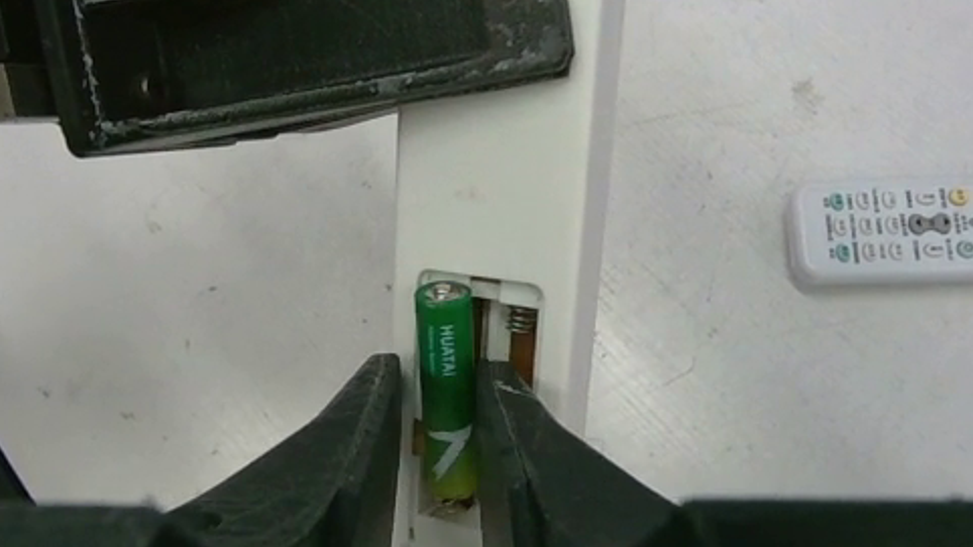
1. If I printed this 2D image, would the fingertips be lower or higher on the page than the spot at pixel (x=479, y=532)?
Higher.
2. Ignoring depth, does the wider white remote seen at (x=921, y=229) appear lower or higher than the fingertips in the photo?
Higher.
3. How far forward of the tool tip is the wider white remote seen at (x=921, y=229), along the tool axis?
0.166m.
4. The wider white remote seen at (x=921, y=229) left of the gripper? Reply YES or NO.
NO.
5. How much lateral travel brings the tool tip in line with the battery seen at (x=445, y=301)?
0.002m right.
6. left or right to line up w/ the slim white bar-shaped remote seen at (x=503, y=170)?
Right.
